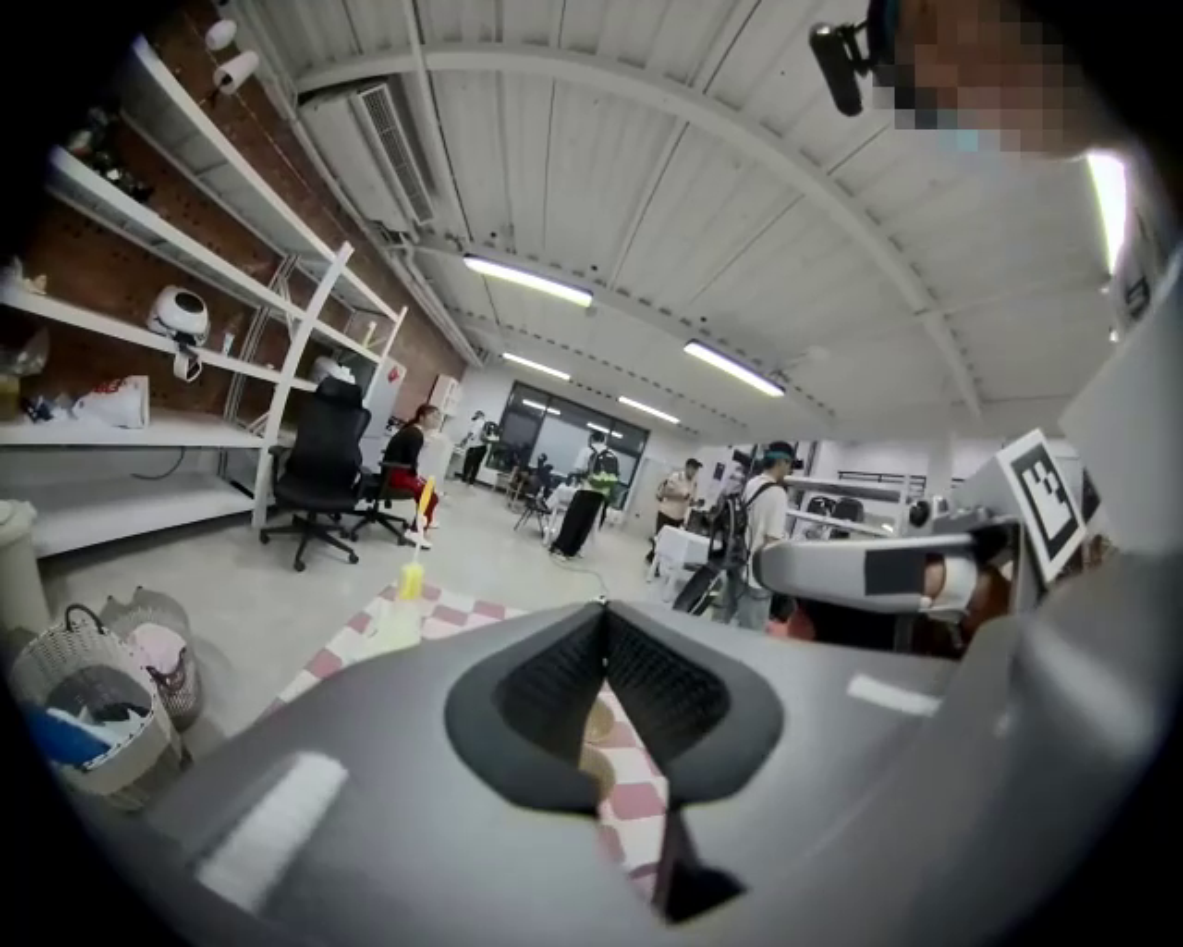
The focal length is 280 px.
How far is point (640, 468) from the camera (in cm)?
526.2
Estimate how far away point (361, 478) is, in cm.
148.6
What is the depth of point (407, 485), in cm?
195.6
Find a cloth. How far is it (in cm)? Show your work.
Location: (585, 504)
Edges: (565, 553), (592, 490)
Apparent span = sqrt((592 - 565)^2 + (553 - 490)^2) = 69 px
Actual span ≈ 81.4 cm
Depth = focal length * actual span / apparent span = 280 * 81.4 / 69 = 330.3 cm
